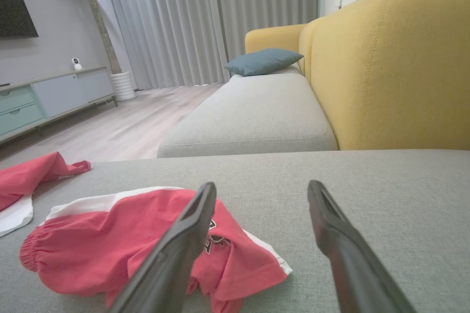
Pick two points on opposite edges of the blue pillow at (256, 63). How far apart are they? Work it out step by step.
Actual size ≈ 52.4 cm
Edges: (230, 71), (297, 53)
Size in the image = √((297 - 230)² + (71 - 53)²) = 69 px
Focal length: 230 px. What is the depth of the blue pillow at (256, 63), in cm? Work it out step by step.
Distance from the camera = focal length · actual size / size in the image = 230 · 52.4 / 69 = 174.7 cm
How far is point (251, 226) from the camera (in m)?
0.285
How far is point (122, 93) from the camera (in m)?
3.101
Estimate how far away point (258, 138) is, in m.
0.654
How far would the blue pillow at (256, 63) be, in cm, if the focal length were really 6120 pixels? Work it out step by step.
Distance from the camera = focal length · actual size / size in the image = 6120 · 52.4 / 69 = 4647.7 cm
